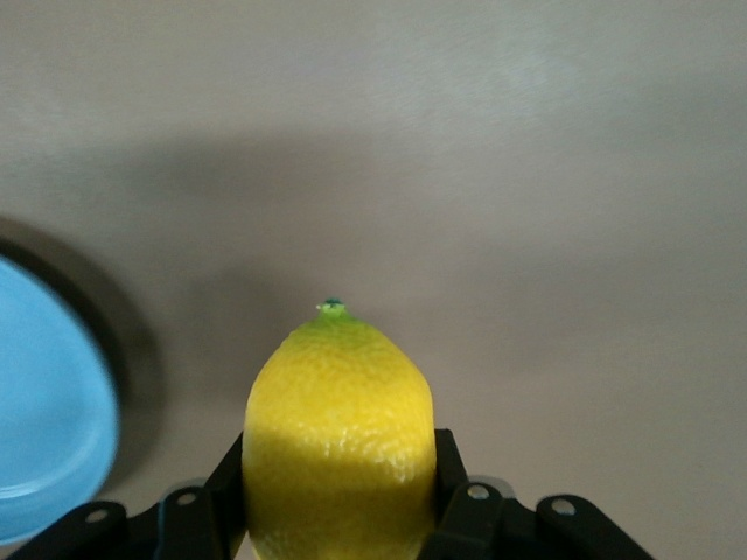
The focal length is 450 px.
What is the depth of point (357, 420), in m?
0.116
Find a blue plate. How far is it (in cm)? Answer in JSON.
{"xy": [58, 396], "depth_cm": 25.9}
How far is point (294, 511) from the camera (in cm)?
11.2
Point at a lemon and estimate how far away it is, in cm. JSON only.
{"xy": [339, 460], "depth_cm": 11.2}
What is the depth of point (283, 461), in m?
0.115
